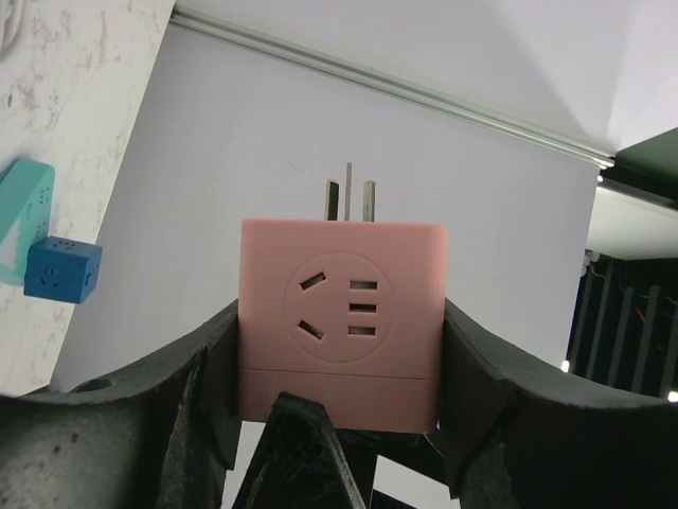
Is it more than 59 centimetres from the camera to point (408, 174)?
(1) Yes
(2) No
(1)
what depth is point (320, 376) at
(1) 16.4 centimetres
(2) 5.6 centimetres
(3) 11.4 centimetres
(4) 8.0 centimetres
(3)
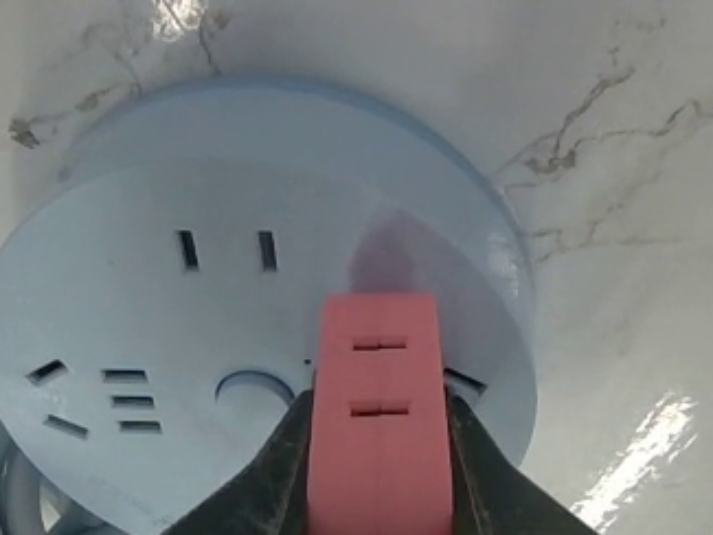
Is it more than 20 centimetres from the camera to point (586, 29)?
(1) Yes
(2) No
(2)
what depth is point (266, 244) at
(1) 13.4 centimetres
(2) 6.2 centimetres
(1)
